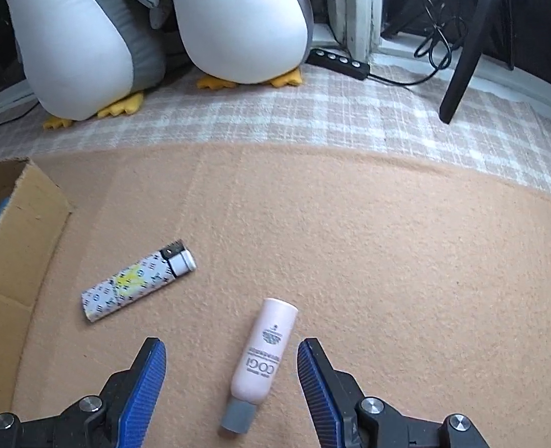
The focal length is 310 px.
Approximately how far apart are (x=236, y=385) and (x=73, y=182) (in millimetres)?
237

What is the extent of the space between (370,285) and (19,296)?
240mm

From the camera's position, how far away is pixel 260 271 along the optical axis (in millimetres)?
185

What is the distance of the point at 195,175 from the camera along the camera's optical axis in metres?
0.230

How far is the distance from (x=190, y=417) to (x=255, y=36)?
284 mm

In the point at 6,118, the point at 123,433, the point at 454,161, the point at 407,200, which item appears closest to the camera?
the point at 123,433

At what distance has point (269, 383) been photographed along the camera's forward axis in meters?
0.137

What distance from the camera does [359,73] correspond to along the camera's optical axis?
0.933ft

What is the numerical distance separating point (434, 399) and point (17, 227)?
0.951ft

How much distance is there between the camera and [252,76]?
27.1 centimetres

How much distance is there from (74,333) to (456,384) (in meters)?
0.249

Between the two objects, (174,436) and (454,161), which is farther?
(454,161)

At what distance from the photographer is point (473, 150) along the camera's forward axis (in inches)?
9.17

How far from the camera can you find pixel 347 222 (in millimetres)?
200

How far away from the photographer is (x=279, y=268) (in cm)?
18.6

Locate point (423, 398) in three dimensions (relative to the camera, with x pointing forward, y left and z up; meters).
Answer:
(0.139, -0.087, -0.092)

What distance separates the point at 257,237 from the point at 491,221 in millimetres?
177

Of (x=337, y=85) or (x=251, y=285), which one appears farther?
(x=337, y=85)

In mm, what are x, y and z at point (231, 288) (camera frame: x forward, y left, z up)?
(181, 26, -38)

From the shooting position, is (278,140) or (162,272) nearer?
(162,272)

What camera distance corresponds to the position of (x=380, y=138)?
24.1cm

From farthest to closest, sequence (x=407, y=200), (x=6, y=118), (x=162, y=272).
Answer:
(x=6, y=118)
(x=407, y=200)
(x=162, y=272)

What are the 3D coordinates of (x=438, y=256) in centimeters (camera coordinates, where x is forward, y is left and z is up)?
(18.2, -10.8, -1.8)
